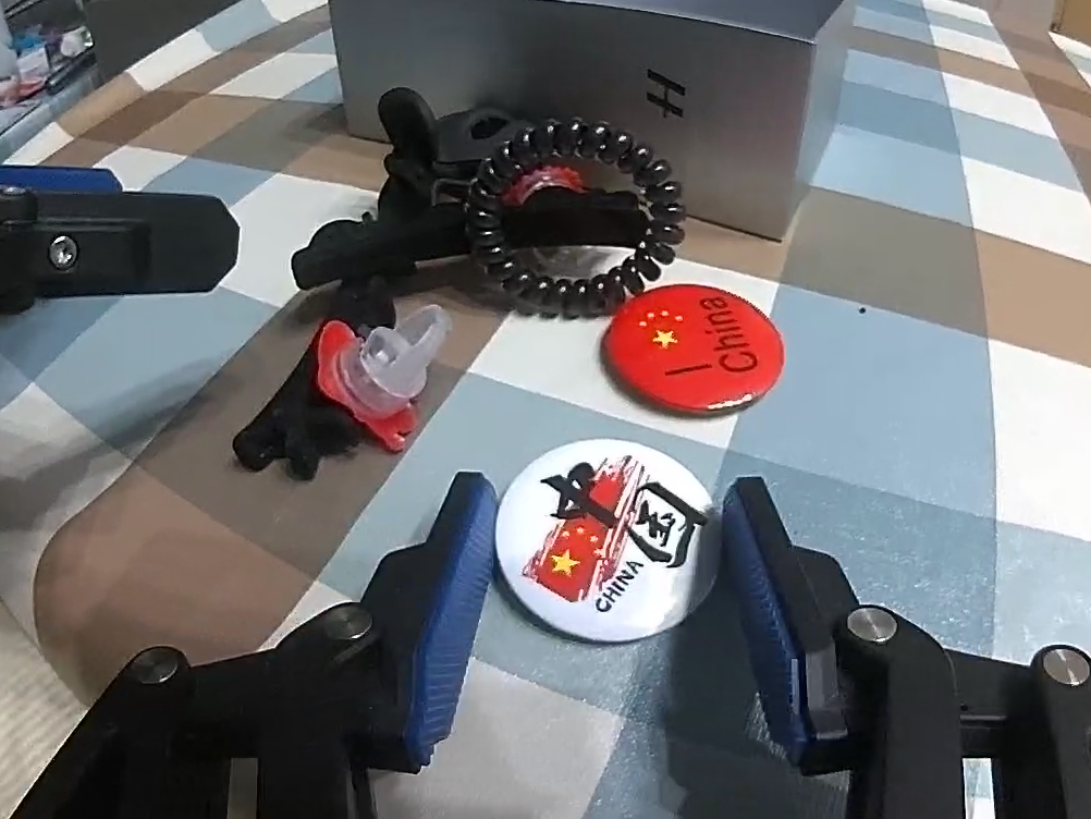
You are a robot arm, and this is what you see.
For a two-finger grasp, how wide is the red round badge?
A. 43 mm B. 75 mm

A

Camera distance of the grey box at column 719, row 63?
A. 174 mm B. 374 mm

A

